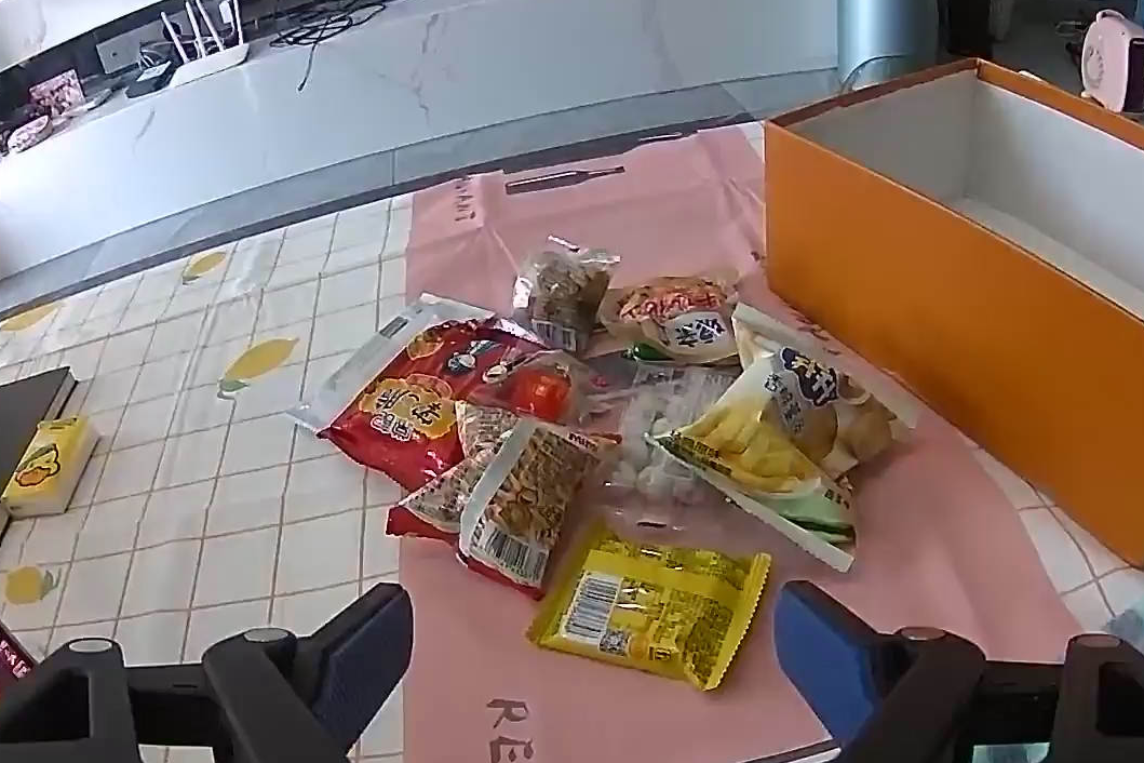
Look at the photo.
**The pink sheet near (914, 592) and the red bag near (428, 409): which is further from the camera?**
the red bag

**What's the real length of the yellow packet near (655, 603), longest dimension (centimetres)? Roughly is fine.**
9 centimeters

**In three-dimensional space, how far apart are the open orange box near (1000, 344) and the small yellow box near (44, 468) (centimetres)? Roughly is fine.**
57 centimeters

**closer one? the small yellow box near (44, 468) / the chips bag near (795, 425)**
the chips bag

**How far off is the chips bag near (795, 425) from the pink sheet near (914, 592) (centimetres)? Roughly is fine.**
9 centimeters

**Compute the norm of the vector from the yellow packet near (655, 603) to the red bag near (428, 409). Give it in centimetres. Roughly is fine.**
17 centimeters

